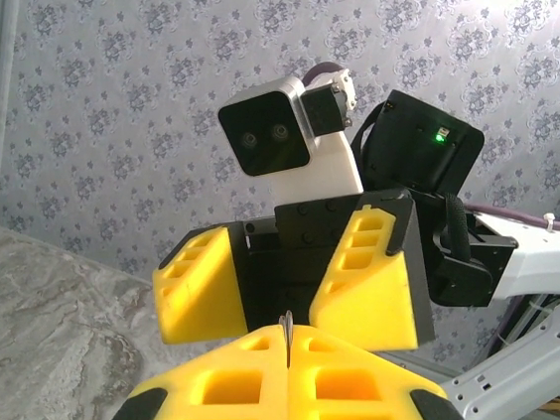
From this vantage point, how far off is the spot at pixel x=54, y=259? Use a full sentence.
The distance from the camera to the spot at pixel x=54, y=259 is 0.658 meters.
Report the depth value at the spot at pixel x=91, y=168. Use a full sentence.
From the lens, the spot at pixel x=91, y=168 is about 0.703 meters away.
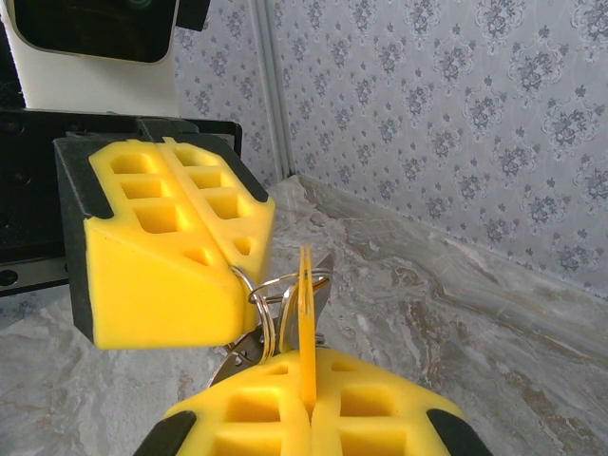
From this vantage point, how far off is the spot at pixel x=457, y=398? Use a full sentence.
The distance from the camera to the spot at pixel x=457, y=398 is 0.440 meters.
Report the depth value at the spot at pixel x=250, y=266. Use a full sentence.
From the lens, the spot at pixel x=250, y=266 is about 0.087 meters away.
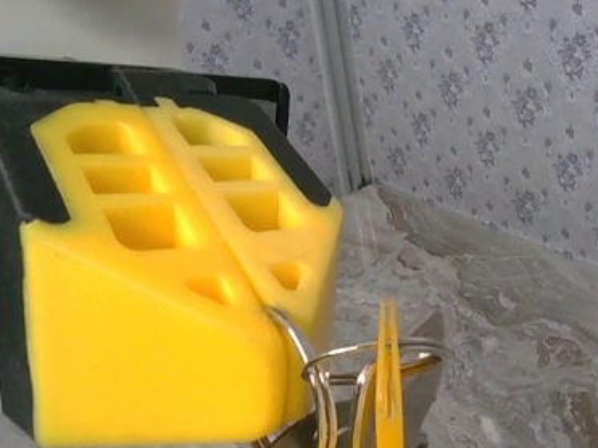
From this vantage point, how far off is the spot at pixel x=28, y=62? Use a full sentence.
The distance from the camera to the spot at pixel x=28, y=62 is 0.129 meters.
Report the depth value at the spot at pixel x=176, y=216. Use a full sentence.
From the lens, the spot at pixel x=176, y=216 is about 0.099 meters away.
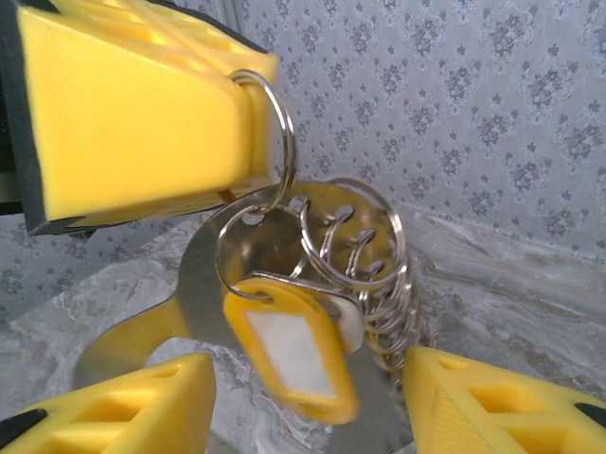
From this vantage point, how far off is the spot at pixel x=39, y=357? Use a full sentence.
The distance from the camera to the spot at pixel x=39, y=357 is 0.524 meters.
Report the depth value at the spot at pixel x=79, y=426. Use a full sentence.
From the lens, the spot at pixel x=79, y=426 is about 0.061 meters away.
